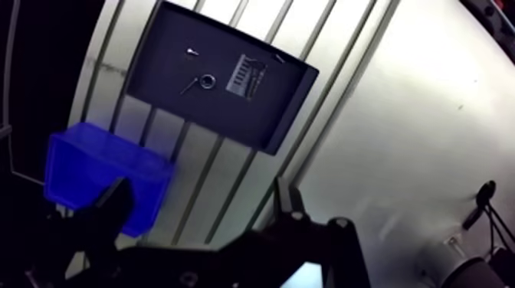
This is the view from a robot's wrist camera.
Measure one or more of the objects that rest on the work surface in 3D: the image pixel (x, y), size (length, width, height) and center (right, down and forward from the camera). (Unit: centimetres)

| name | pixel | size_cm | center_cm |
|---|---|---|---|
| dark gray tray | [215, 76] | [21.3, 13.1, 2.1] | [-5.0, -8.1, 35.7] |

